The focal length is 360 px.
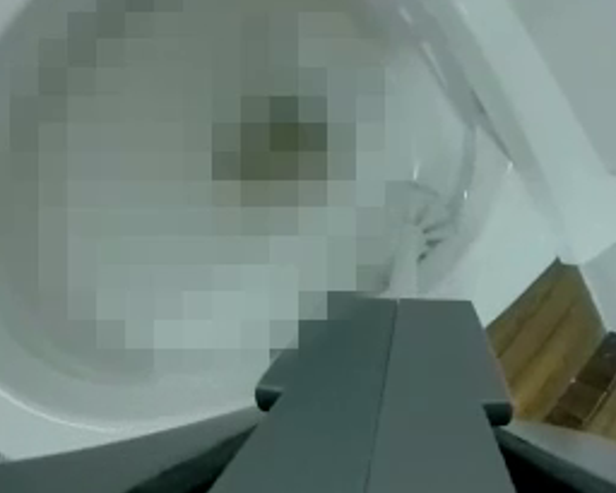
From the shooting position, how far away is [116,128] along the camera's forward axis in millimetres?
292

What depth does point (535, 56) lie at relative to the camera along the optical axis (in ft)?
0.598

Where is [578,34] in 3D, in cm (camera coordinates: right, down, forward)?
(15.3, -12.7, 15.6)

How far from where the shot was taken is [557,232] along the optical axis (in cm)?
23.7

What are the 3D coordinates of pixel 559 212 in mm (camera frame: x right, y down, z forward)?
(183, -25, 226)

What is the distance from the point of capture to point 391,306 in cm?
12.8

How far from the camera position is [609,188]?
0.677ft

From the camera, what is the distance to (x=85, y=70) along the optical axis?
254 mm

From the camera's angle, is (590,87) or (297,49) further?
(297,49)

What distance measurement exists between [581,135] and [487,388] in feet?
0.679

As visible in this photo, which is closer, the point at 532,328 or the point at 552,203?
the point at 552,203

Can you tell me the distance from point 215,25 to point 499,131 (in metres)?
0.263

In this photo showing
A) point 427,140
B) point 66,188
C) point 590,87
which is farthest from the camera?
point 427,140

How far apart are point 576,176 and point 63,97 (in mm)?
382

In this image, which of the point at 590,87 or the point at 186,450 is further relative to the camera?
the point at 590,87

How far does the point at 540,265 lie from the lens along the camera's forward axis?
248mm

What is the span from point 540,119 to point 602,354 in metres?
0.838

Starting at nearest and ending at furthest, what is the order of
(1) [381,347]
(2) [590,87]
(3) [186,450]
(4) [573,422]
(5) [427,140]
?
(3) [186,450]
(1) [381,347]
(2) [590,87]
(5) [427,140]
(4) [573,422]

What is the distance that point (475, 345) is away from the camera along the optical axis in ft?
0.342

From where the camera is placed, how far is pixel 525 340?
0.663 metres

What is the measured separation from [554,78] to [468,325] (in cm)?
18.4

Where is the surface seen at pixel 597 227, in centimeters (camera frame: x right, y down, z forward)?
(21.7, -1.4, 22.1)

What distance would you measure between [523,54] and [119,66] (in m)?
0.302
